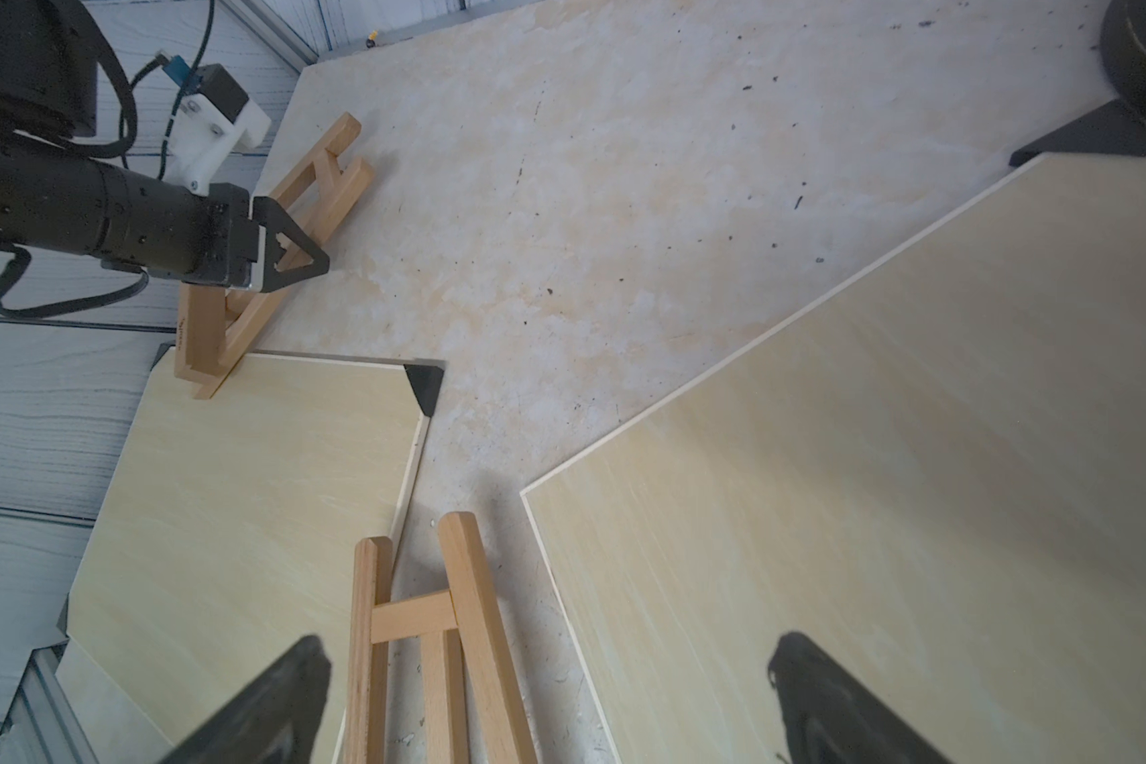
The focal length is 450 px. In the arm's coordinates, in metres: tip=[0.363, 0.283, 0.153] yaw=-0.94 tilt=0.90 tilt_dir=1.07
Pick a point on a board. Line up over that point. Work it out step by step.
Board: at (917, 485)
Spot straight below the gripper: (695, 591)
Gap right in the image ≈ 0.091 m
Gap up in the image ≈ 0.040 m
Image right, in the arm's axes = (cos(yaw), sin(yaw)) = (cos(-0.94), sin(-0.94)) = (0.590, -0.808)
Image up, in the arm's axes = (-sin(yaw), cos(yaw)) = (0.808, 0.590)
Move = gap right × image right + gap up × image up = 0.091 × (0.590, -0.808) + 0.040 × (0.808, 0.590) = (0.086, -0.050) m
Goal = tip + move = (0.363, 0.283) + (0.086, -0.050) = (0.449, 0.233) m
Distance to move = √(0.086² + (-0.050)²) = 0.099 m
Already lined up (within 0.02 m)? 0.099 ≥ 0.02, so no
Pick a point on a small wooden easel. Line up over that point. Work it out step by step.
Small wooden easel: at (456, 622)
Spot straight below the gripper: (695, 591)
Gap right in the image ≈ -0.115 m
Gap up in the image ≈ -0.018 m
Image right, in the arm's axes = (cos(yaw), sin(yaw)) = (cos(-0.94), sin(-0.94)) = (0.590, -0.808)
Image up, in the arm's axes = (-sin(yaw), cos(yaw)) = (0.808, 0.590)
Move = gap right × image right + gap up × image up = -0.115 × (0.590, -0.808) + (-0.018) × (0.808, 0.590) = (-0.082, 0.082) m
Goal = tip + move = (0.363, 0.283) + (-0.082, 0.082) = (0.281, 0.365) m
Distance to move = √((-0.082)² + 0.082²) = 0.116 m
Already lined up (within 0.02 m)? 0.116 ≥ 0.02, so no
